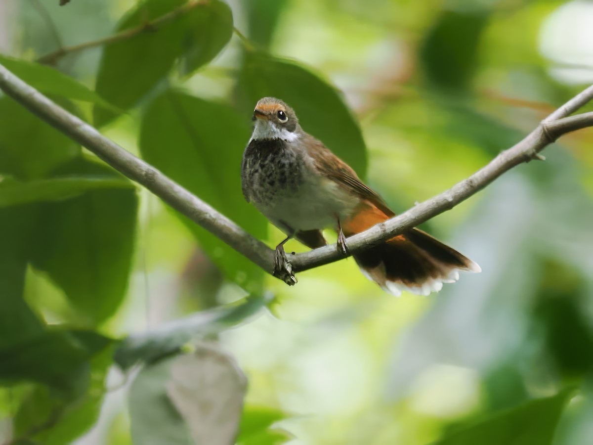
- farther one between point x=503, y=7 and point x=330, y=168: Point x=503, y=7.
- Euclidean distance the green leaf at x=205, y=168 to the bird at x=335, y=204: 6.8 centimeters.
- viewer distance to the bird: 45.5 centimeters.
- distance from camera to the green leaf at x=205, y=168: 44.6 centimeters.
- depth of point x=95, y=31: 47.1 centimeters.
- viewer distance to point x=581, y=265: 49.9 centimeters.
